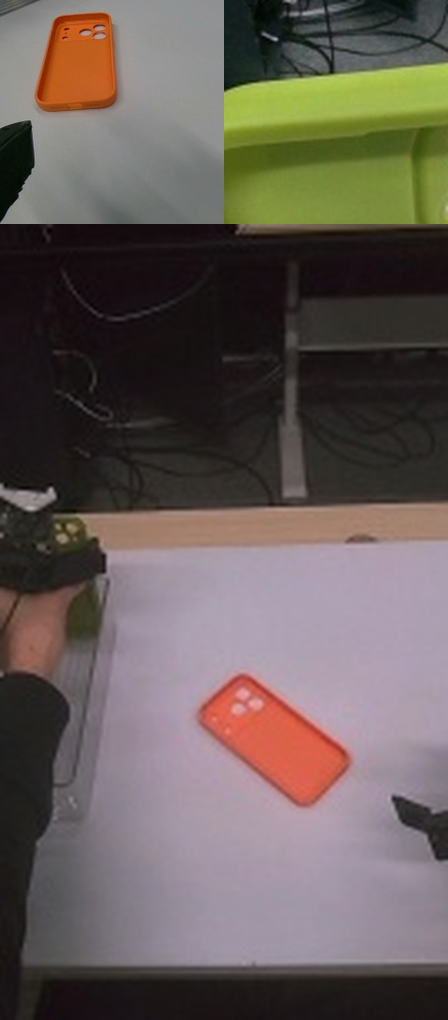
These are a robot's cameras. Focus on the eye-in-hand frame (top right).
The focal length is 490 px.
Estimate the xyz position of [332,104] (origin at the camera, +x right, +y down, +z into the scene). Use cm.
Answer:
(0.0, -0.1, 6.2)

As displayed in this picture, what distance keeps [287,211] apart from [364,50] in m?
1.414

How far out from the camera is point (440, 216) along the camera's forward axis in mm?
76

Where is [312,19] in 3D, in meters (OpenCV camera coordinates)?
(-0.067, -0.278, 1.534)

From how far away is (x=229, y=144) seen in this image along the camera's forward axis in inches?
2.46

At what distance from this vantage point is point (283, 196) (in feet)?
0.241

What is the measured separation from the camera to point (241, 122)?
0.062 meters

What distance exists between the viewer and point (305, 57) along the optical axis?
57.89 inches

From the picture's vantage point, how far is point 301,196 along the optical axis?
0.073 metres

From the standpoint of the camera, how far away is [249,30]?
1162mm

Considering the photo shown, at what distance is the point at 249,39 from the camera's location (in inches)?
46.41

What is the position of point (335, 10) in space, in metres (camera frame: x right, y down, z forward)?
(0.001, -0.313, 1.569)

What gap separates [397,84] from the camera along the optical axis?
0.065 metres
